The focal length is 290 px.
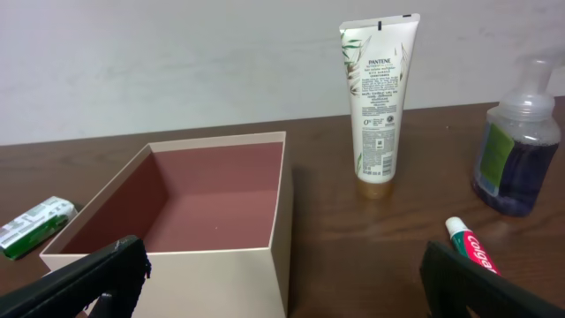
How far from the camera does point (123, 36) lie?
1.844 feet

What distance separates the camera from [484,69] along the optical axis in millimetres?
546

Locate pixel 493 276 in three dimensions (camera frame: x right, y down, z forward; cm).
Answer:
(5.1, 2.8, 6.7)

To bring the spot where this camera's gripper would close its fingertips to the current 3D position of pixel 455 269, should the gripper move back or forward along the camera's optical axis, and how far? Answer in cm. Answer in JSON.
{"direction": "back", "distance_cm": 2.0}

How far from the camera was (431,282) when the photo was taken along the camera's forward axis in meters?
0.088

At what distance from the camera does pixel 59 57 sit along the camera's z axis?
595 millimetres

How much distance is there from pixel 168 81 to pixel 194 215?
1.133 ft

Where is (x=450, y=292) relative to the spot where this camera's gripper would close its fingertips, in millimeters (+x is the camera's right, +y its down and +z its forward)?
(48, 3, -16)

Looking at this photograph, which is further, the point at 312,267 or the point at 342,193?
the point at 342,193

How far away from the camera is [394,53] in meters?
0.289

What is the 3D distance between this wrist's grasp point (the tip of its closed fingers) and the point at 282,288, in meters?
0.157

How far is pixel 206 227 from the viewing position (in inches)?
14.22

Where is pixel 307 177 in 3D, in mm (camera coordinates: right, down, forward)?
(42, 30, 430)

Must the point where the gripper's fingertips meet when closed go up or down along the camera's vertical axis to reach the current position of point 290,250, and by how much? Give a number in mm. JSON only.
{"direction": "down", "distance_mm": 60}

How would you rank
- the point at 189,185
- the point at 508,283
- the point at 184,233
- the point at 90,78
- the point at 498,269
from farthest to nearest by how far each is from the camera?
1. the point at 90,78
2. the point at 189,185
3. the point at 184,233
4. the point at 498,269
5. the point at 508,283

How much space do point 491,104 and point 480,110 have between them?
40 millimetres

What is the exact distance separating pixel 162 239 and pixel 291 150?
0.253m

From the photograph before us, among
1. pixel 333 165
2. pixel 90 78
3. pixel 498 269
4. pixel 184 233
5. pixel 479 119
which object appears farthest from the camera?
pixel 90 78

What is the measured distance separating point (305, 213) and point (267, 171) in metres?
0.078

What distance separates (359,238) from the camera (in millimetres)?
316

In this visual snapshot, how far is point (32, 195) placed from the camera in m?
0.489

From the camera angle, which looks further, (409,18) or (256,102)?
(256,102)

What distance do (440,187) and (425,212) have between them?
5.6 cm

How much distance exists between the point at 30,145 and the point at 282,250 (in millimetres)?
775

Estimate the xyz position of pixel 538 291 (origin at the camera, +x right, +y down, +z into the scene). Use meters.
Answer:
(0.219, 0.113, 0.240)

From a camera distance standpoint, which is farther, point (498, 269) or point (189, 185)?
point (189, 185)

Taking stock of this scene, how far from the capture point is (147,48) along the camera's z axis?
1.871ft
